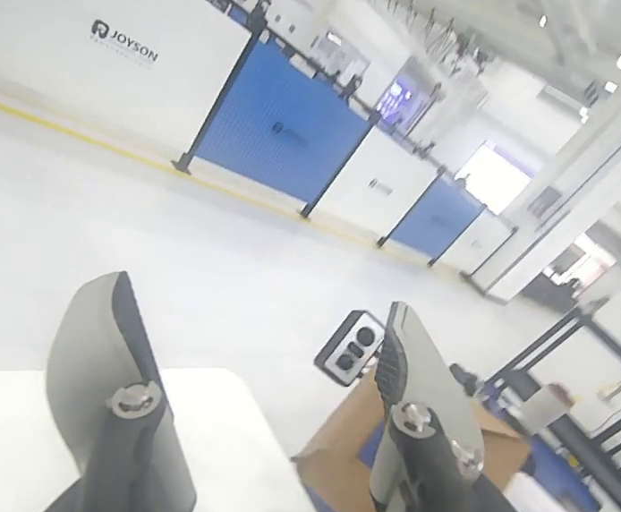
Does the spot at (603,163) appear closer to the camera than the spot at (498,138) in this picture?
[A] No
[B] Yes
[B]
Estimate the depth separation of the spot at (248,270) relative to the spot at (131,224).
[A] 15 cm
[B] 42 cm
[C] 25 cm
[B]
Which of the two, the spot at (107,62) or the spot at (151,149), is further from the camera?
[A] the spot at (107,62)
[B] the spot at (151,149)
[B]
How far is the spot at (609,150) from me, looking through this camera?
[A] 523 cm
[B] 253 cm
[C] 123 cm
[A]
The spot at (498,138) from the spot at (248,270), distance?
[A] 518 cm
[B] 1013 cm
[A]
